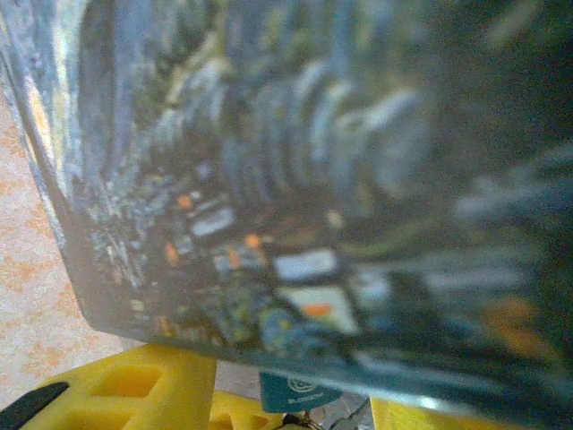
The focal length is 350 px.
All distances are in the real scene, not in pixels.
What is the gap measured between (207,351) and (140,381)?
0.050 ft

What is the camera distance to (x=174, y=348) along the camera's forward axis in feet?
0.257

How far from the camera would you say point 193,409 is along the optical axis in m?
0.074

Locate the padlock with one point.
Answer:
[299, 391]

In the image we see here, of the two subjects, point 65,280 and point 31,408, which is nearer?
point 31,408

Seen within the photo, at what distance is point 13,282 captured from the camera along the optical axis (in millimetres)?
548

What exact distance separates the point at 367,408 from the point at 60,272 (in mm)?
616

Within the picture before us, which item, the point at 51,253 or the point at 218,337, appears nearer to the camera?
the point at 218,337

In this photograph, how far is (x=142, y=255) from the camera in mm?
76

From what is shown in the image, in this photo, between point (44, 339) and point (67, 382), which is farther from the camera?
point (44, 339)

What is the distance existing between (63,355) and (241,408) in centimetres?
59.4

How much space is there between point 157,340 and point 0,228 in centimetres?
64.0

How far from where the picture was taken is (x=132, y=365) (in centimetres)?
7.1

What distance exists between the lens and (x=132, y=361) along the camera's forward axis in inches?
2.82

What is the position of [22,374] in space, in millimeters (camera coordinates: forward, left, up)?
(531, 409, -249)

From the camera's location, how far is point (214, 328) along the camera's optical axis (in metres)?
0.069

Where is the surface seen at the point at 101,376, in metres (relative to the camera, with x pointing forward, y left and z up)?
(0.066, 0.036, -0.032)

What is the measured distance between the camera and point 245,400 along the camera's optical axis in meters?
0.121
